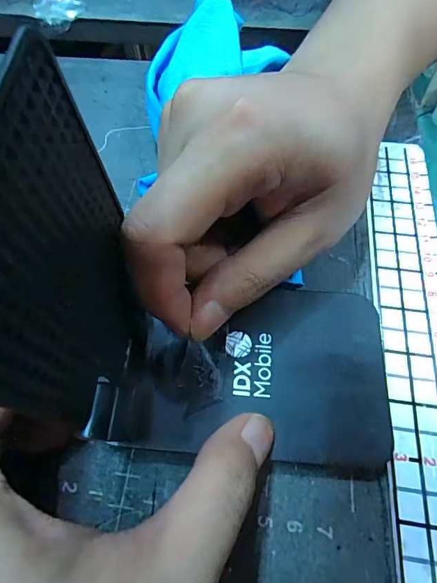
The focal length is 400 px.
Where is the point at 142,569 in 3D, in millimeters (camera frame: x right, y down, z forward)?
(-17, 62, 93)

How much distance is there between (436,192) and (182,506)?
137.6 cm

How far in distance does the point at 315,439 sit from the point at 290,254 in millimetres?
66

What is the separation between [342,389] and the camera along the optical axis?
0.154m

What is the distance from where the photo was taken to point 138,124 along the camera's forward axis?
22.8 cm

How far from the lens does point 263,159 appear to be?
11.3 centimetres

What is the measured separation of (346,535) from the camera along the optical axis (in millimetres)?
140

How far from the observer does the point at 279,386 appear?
15.2cm

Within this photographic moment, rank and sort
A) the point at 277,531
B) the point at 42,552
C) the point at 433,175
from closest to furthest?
the point at 42,552 → the point at 277,531 → the point at 433,175

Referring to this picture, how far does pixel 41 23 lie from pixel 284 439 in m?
0.323

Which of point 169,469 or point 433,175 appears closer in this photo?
point 169,469

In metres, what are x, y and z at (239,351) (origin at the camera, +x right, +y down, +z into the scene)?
(0.008, 0.023, 0.157)

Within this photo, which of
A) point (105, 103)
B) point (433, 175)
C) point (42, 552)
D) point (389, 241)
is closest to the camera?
point (42, 552)

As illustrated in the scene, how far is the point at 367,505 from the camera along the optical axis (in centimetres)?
14.3

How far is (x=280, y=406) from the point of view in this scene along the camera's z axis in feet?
0.490

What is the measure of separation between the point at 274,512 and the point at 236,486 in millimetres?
34

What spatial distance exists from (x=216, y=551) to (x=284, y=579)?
0.154ft

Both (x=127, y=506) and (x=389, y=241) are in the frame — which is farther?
(x=389, y=241)

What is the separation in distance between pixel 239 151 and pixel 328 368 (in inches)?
3.58

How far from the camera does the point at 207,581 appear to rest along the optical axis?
0.320ft

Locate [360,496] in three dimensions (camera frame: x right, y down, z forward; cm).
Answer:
(4.9, 7.0, 14.5)

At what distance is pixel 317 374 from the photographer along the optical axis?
15.6cm

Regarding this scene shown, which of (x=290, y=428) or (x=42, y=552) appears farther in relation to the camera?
(x=290, y=428)
